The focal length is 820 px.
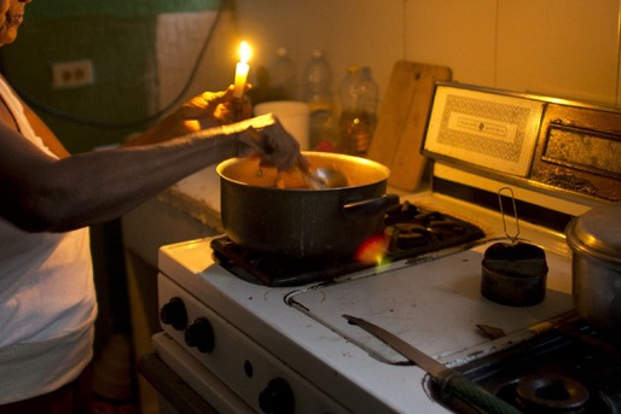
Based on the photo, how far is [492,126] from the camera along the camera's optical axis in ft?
5.49

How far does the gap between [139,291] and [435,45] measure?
1.09m

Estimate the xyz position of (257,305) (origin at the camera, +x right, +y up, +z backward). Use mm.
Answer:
(-80, -150, -1258)

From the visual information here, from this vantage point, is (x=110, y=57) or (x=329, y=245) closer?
(x=329, y=245)

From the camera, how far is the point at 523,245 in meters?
1.34

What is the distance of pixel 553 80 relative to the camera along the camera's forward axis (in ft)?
5.57

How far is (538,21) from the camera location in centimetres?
170

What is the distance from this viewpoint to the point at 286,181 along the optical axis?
1.54 metres

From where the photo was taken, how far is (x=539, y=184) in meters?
1.56

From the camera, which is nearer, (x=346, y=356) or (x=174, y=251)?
(x=346, y=356)

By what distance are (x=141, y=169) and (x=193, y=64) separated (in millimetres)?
1648

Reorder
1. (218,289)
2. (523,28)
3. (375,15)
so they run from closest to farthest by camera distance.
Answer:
(218,289)
(523,28)
(375,15)

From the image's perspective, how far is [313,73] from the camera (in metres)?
2.38

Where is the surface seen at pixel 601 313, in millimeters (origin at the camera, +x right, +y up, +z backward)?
(379, -138, -1076)

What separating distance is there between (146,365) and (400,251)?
52 centimetres

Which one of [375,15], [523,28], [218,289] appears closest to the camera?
[218,289]

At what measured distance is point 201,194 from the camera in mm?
1924

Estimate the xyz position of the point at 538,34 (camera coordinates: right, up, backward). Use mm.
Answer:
(481, 365, -1706)

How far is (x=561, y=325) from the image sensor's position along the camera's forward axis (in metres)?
1.16

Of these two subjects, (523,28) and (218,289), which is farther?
(523,28)

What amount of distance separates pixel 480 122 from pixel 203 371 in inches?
30.0

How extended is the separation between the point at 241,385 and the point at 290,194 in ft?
1.01

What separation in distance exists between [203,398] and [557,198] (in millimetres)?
744
